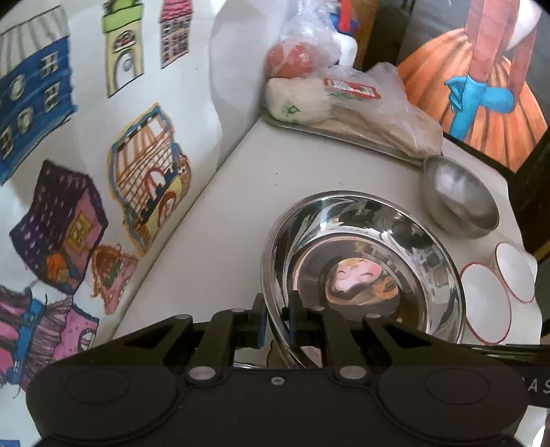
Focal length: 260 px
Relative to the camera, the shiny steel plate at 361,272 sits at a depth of 0.20 meters.
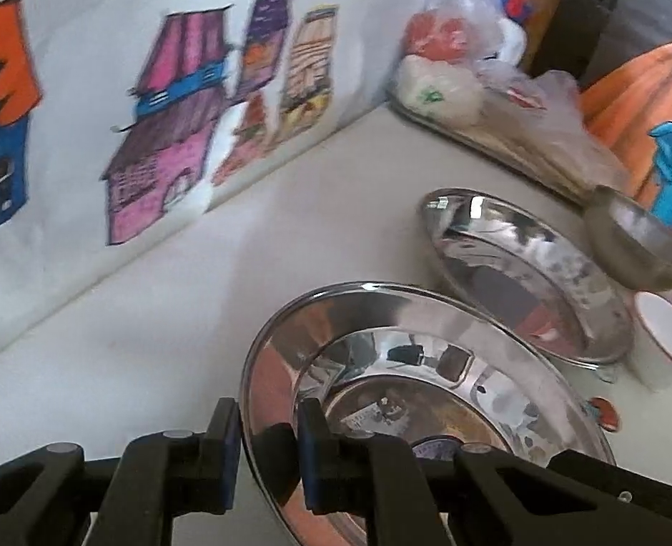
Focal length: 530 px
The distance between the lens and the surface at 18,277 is 0.18 meters.
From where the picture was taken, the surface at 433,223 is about 0.34 meters away.
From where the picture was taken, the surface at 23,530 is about 0.06 meters away.
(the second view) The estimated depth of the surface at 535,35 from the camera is 0.66 meters.
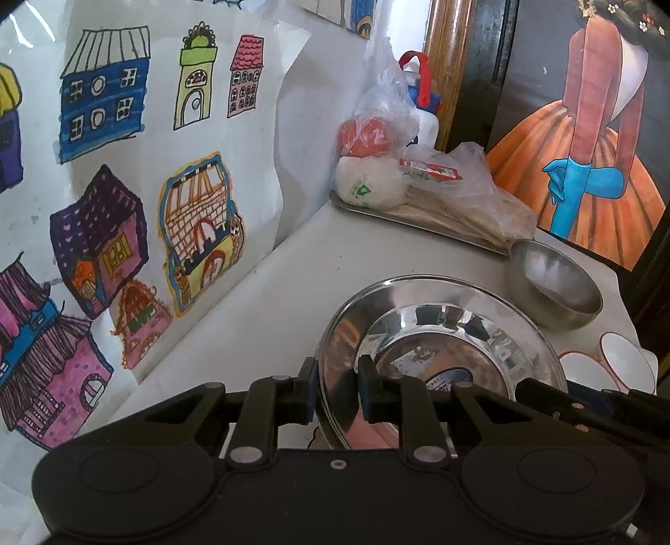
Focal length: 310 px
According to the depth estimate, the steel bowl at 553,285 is 0.30 meters from the camera.
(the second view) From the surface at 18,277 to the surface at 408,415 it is 0.16 meters.
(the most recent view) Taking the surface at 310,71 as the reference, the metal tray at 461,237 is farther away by 0.11 meters.
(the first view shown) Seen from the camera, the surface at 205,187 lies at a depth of 0.27 meters.
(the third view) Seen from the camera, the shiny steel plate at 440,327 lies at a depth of 0.20 meters.
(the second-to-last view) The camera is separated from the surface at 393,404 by 0.21 meters.
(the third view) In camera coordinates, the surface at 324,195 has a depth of 0.41 meters.
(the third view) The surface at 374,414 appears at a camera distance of 0.10 meters.
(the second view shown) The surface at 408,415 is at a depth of 0.20 meters.
